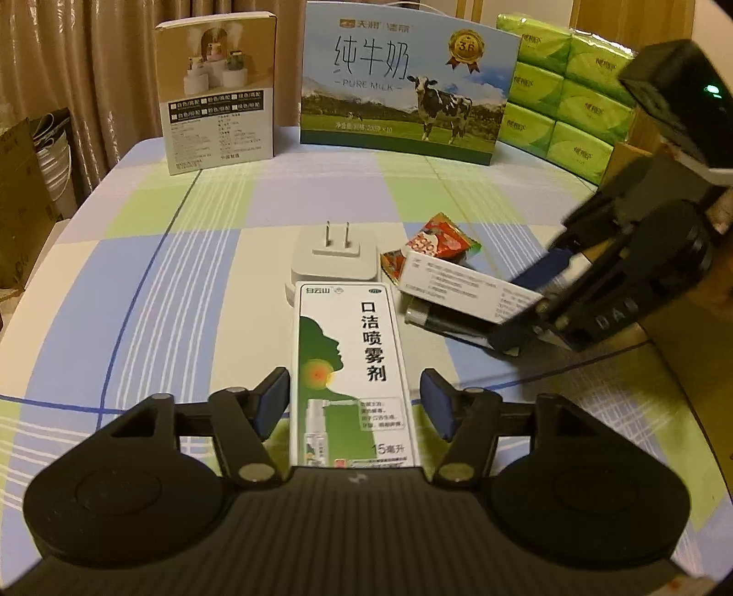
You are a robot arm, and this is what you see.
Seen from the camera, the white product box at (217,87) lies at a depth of 29.9 centimeters.
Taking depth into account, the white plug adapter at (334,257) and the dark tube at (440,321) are 7.9 centimeters apart.
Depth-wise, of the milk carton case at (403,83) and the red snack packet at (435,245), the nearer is the red snack packet.
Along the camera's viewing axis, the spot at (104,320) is 19.5 centimeters out.
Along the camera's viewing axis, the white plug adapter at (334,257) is 22.1 centimeters out.
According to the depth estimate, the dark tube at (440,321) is 21.4 centimeters from the camera.
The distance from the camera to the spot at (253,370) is 18.8 centimeters.
